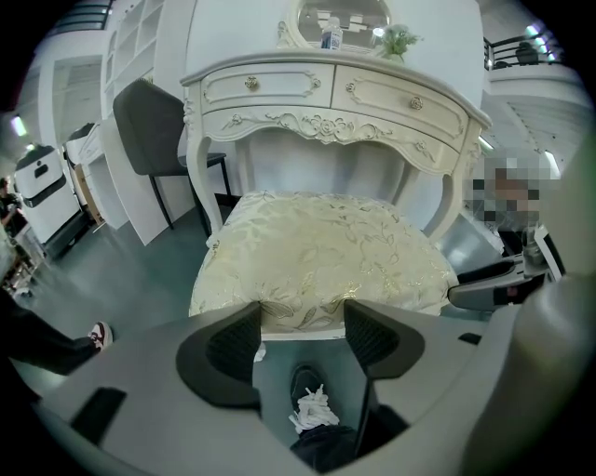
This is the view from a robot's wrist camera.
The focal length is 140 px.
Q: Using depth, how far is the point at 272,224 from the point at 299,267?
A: About 50 millimetres.
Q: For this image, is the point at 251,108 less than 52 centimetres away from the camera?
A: Yes
